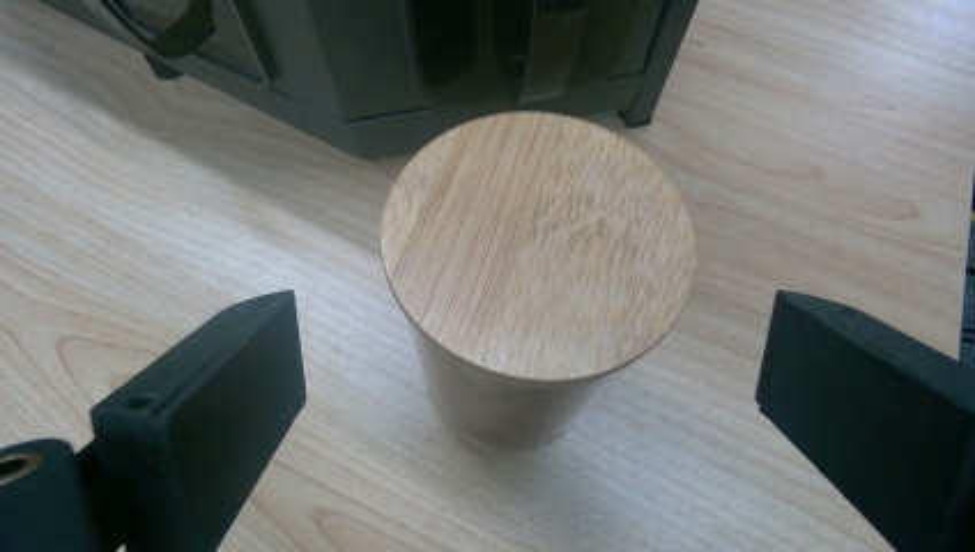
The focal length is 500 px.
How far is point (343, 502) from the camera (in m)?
0.15
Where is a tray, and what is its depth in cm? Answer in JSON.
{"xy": [346, 70], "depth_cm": 16.6}
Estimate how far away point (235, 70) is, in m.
0.20
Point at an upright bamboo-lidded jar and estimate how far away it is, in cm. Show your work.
Position in the image: (536, 247)
Edges: (416, 153), (619, 366)
Span in pixels = √((619 − 416)² + (366 − 153)²) = 294 px
Physical span ≈ 6.0 cm
Distance from the camera = focal length × physical span ÷ span in pixels = 500 × 6.0 ÷ 294 = 10.2 cm
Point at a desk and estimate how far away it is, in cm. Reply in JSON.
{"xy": [173, 217], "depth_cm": 19.6}
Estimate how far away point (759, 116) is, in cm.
23.4
